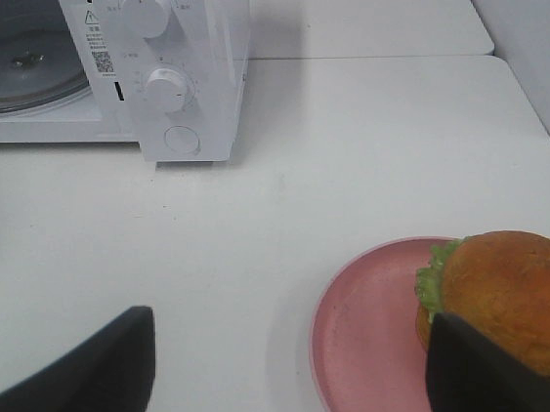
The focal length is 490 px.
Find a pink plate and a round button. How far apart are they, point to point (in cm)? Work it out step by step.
Pink plate: at (368, 356), depth ~ 36.1 cm
Round button: at (147, 17), depth ~ 38.6 cm
Difference in the image plane ~ 31.1 cm
Depth difference = 38.6 - 36.1 = 2.5 cm
Straight-line distance = sqrt(difference in the image plane**2 + depth difference**2) = sqrt(31.1**2 + 2.5**2) = 31.2 cm
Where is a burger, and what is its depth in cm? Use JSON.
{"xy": [518, 287], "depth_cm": 28.8}
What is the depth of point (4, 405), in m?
0.073
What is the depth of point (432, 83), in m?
0.621
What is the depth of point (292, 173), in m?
0.516
